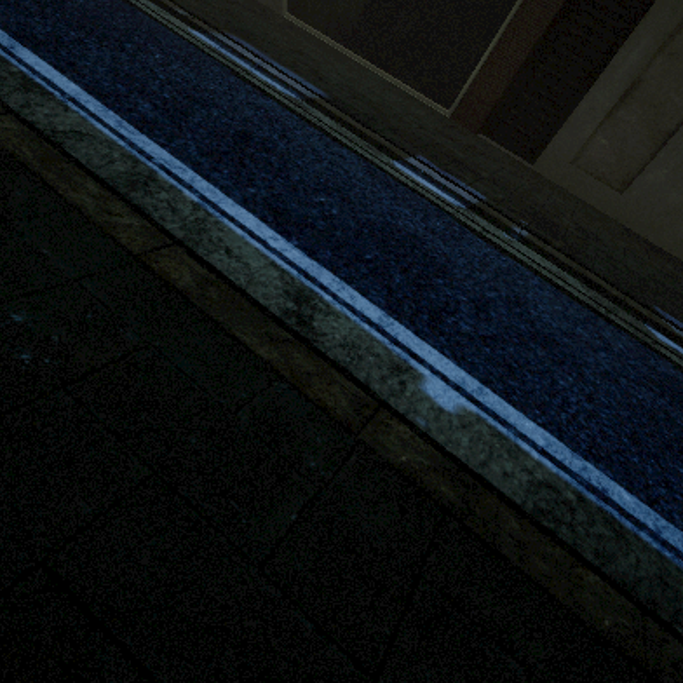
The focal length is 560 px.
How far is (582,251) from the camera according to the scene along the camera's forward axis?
6.98 metres

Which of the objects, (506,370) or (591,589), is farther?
(506,370)

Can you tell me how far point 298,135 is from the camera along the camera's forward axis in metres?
5.25

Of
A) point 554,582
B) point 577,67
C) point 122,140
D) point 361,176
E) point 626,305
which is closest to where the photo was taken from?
point 554,582

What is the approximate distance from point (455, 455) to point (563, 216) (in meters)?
6.60

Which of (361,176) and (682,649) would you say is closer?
(682,649)

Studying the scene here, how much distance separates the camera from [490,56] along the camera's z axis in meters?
10.3

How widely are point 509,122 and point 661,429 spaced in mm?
8094

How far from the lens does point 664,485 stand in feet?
11.0

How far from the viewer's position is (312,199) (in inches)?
161

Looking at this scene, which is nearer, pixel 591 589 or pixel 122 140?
pixel 591 589

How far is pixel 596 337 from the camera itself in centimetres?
484

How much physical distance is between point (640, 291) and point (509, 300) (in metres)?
3.05

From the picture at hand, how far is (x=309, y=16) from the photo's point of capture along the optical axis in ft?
36.8

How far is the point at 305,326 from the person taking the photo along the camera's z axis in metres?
2.76

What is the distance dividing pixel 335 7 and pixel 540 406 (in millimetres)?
10460

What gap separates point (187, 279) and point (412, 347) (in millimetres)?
1287

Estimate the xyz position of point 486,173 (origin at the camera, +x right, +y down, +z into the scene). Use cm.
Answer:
(198, -238, 809)

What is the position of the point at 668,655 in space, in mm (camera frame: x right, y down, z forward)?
(1158, 1130, 2226)

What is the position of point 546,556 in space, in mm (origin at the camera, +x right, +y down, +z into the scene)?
(767, 820, 2292)

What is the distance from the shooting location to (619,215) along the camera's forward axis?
34.2ft

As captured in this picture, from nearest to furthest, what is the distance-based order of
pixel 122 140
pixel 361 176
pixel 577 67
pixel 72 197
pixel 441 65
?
pixel 72 197 < pixel 122 140 < pixel 361 176 < pixel 577 67 < pixel 441 65

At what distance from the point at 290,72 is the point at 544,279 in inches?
166
